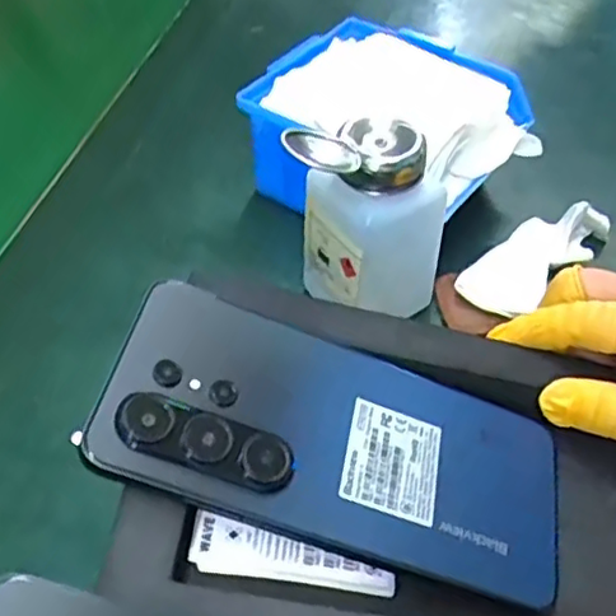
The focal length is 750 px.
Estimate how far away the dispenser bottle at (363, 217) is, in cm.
35.6
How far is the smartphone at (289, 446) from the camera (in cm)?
26.7
